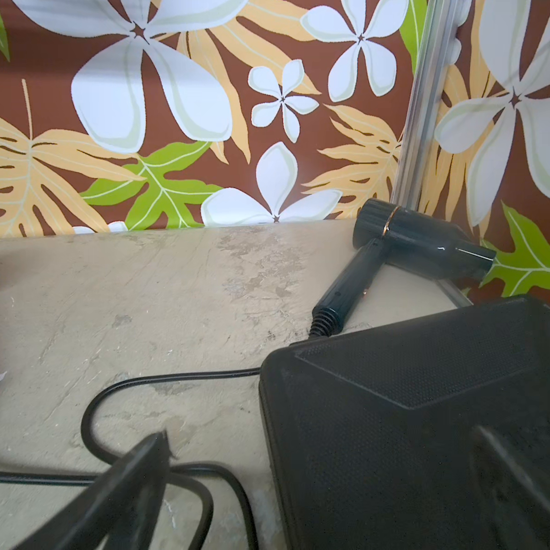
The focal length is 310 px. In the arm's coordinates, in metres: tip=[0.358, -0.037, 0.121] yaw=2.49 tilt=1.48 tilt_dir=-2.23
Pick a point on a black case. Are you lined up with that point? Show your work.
Black case: pixel (498, 404)
Where the gripper would land if it went straight down: (312, 526)
Gap right in the image ≈ 0.101 m
Gap up in the image ≈ 0.054 m
Image right, in the arm's axes = (cos(yaw), sin(yaw)) = (cos(2.49), sin(2.49)) = (-0.795, 0.606)
Image up, in the arm's axes = (-sin(yaw), cos(yaw)) = (-0.606, -0.795)
Move = gap right × image right + gap up × image up = 0.101 × (-0.795, 0.606) + 0.054 × (-0.606, -0.795) = (-0.113, 0.018) m
Target = tip + move = (0.358, -0.037) + (-0.113, 0.018) = (0.245, -0.019) m
Distance to move = √((-0.113)² + 0.018²) = 0.114 m
Lined up (within 0.02 m)? 0.114 ≥ 0.02, so no
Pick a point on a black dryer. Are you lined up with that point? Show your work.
Black dryer: pixel (417, 237)
Where the gripper would land if it went straight down: (312, 526)
Gap right in the image ≈ 0.114 m
Gap up in the image ≈ 0.263 m
Image right, in the arm's axes = (cos(yaw), sin(yaw)) = (cos(2.49), sin(2.49)) = (-0.795, 0.606)
Image up, in the arm's axes = (-sin(yaw), cos(yaw)) = (-0.606, -0.795)
Move = gap right × image right + gap up × image up = 0.114 × (-0.795, 0.606) + 0.263 × (-0.606, -0.795) = (-0.250, -0.140) m
Target = tip + move = (0.358, -0.037) + (-0.250, -0.140) = (0.108, -0.177) m
Distance to move = √((-0.250)² + (-0.140)²) = 0.287 m
Lined up (within 0.02 m)? 0.287 ≥ 0.02, so no
